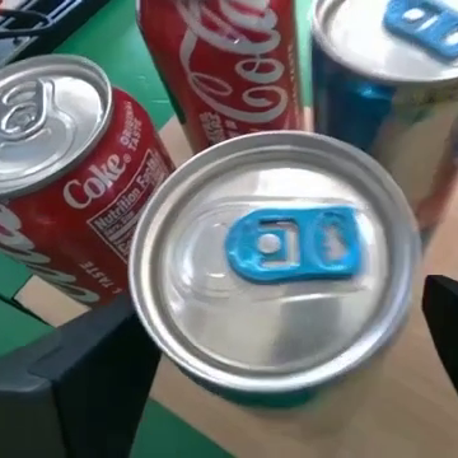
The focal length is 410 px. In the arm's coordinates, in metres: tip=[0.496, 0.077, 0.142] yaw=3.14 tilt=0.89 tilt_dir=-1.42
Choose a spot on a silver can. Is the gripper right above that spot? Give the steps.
Silver can: at (276, 255)
Going straight down, the gripper lands at: (309, 300)
Error right in the picture ≈ -0.003 m
Error up in the picture ≈ -0.002 m
Picture right, in the arm's axes = (cos(yaw), sin(yaw)) = (cos(3.14), sin(3.14)) = (-1.000, 0.002)
Picture up, in the arm's axes = (-sin(yaw), cos(yaw)) = (-0.002, -1.000)
Move = error right × picture right + error up × picture up = -0.003 × (-1.000, 0.002) + (-0.002) × (-0.002, -1.000) = (0.003, 0.002) m
Goal = tip + move = (0.496, 0.077) + (0.003, 0.002) = (0.499, 0.079) m
Length of the move = √(0.003² + 0.002²) = 0.004 m
Lined up (within 0.02 m)? 0.004 < 0.02, so yes
